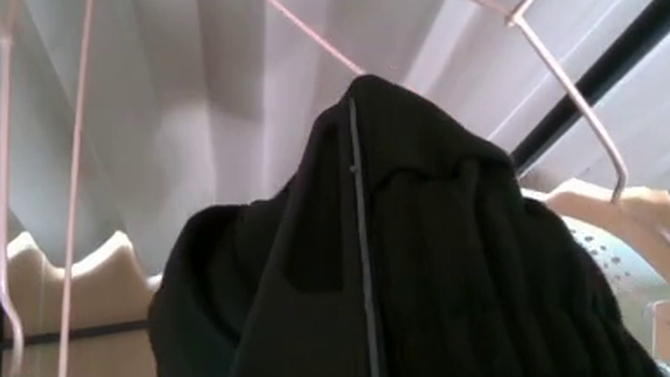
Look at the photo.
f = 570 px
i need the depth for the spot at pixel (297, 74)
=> 80.2 centimetres
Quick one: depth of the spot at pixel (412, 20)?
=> 70.3 centimetres
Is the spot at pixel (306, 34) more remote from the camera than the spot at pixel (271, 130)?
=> nope
